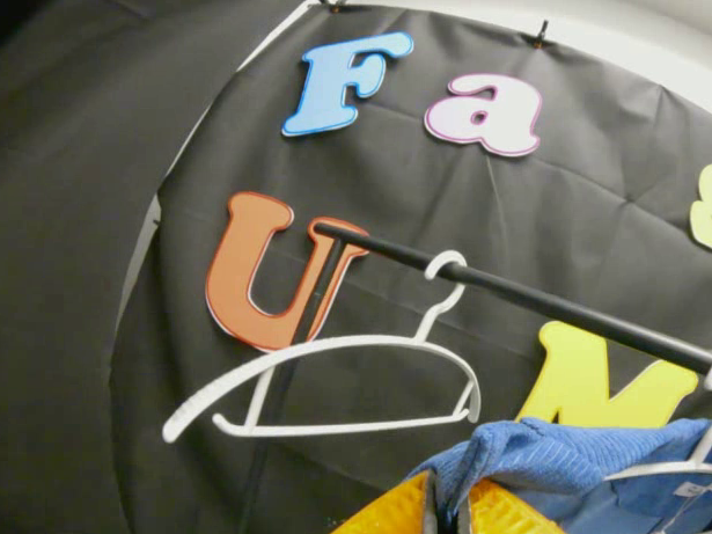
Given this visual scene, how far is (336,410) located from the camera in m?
0.554

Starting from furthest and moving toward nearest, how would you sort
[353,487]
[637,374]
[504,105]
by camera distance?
[504,105], [353,487], [637,374]

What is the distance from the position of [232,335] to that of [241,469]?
0.301m

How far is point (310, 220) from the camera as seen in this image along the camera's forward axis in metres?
0.635

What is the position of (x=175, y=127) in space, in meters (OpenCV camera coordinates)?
(-0.371, -0.311, 0.616)

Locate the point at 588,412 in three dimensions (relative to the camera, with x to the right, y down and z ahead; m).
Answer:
(0.357, 0.259, 0.451)

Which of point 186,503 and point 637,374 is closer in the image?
point 637,374

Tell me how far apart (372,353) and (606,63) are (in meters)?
0.887

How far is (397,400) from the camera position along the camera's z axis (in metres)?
0.537

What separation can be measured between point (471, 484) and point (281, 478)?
598mm

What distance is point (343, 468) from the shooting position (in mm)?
532

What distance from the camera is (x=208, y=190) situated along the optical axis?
671 millimetres

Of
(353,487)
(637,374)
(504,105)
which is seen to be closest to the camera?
(637,374)

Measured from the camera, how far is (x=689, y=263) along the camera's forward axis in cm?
46.5

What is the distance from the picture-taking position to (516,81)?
2.010 ft

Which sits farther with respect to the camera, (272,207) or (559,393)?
(272,207)

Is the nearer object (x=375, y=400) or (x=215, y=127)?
(x=375, y=400)

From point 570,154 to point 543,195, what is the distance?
11.7 centimetres

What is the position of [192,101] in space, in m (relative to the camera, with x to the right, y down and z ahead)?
(-0.351, -0.379, 0.624)

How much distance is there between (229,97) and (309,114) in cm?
20.8

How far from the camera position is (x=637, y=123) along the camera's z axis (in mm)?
543

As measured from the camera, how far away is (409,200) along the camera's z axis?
0.605 meters

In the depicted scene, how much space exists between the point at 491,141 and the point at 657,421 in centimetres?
63.6
